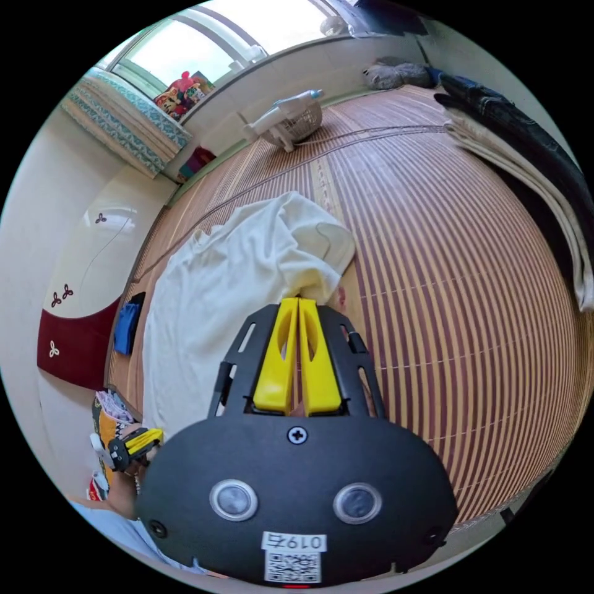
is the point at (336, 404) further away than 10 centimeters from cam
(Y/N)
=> N
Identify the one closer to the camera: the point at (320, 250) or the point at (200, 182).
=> the point at (320, 250)
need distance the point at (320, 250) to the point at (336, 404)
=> 19.5 centimeters
